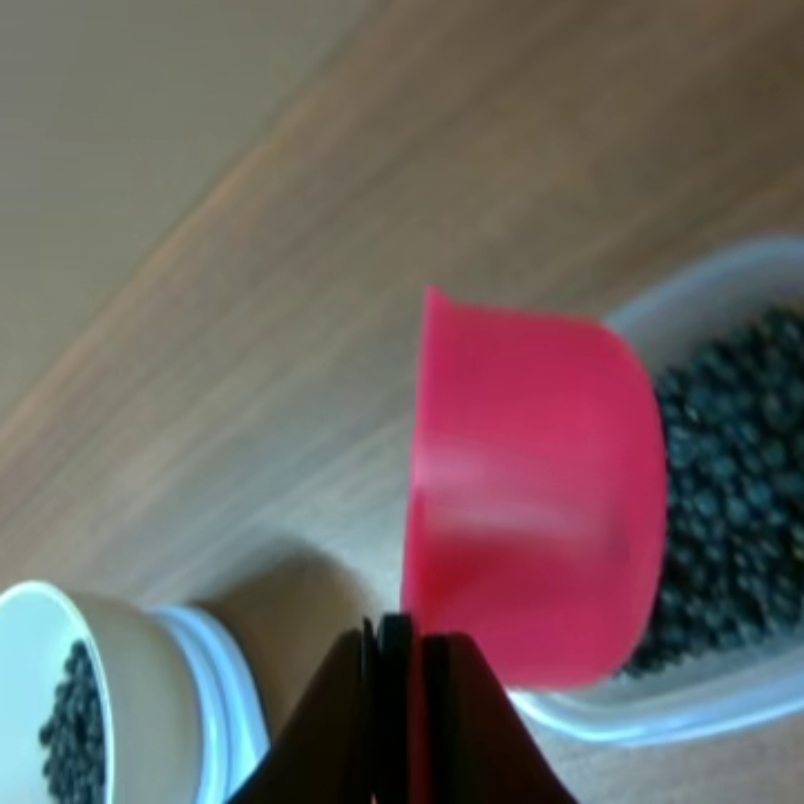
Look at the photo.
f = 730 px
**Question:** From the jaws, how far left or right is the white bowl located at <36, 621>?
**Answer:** Maybe 8.3 inches to the left.

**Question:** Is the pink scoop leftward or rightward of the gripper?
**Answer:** Pretty sure it's right.

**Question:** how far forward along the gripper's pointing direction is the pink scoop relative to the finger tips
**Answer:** About 1.9 inches along the axis.

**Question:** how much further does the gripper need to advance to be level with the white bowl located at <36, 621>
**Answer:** 9.6 inches ahead.

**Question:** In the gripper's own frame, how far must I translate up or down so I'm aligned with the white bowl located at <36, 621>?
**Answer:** It's 8.3 inches down.

